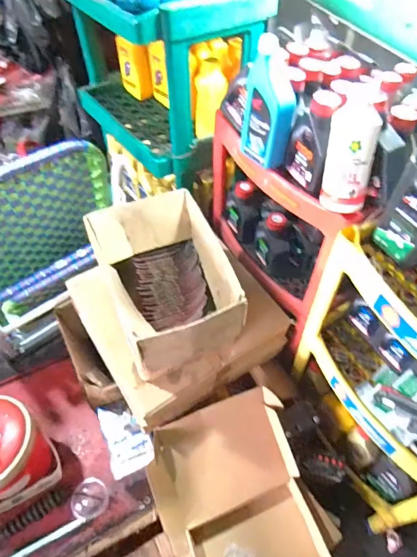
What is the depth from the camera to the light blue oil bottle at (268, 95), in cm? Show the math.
Edge pixels: (276, 37), (262, 167)
Real span across the view ~ 27.5 cm
Span in the image = sqrt((276 - 262)**2 + (167 - 37)**2) = 131 px
Focal length ~ 370 px
Distance from the camera = focal length * real span / span in the image = 370 * 27.5 / 131 = 77.7 cm
